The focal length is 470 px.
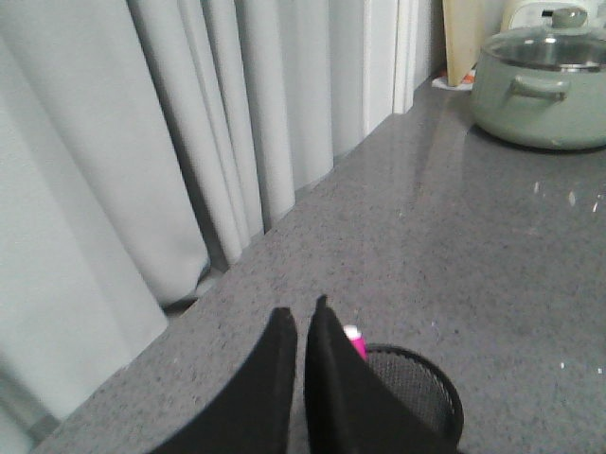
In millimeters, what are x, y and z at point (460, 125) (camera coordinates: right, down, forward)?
(270, -143, 807)

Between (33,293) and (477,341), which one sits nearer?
(33,293)

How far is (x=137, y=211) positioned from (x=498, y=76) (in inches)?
21.23

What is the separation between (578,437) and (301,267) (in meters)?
0.292

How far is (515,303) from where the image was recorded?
1.515 ft

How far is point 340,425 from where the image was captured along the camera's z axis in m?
0.067

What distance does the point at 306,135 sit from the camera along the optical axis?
2.240ft

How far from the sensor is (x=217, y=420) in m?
0.067

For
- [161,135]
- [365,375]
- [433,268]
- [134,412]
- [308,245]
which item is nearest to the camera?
[365,375]

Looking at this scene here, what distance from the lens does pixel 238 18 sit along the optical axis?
0.472 meters

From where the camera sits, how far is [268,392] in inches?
2.96

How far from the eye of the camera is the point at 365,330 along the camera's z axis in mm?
447

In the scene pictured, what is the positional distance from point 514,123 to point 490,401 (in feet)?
1.479

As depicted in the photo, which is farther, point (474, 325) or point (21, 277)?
point (474, 325)

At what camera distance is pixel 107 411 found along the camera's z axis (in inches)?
15.39

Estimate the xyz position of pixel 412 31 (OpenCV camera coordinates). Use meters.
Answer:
(0.185, -0.301, 0.800)

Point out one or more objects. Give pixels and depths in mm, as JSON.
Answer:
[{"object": "pale green lidded pot", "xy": [543, 85], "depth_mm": 632}]

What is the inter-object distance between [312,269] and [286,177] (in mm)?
142
